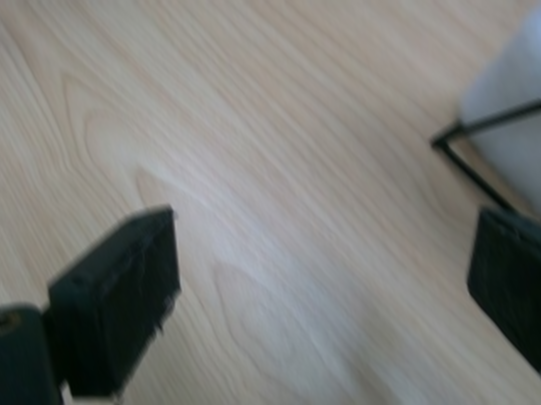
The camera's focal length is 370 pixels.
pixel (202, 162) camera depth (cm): 17.0
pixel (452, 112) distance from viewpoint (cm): 19.0
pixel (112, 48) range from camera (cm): 20.2
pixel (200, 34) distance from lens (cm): 21.0
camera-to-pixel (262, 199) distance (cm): 16.2
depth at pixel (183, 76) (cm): 19.4
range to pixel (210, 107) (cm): 18.5
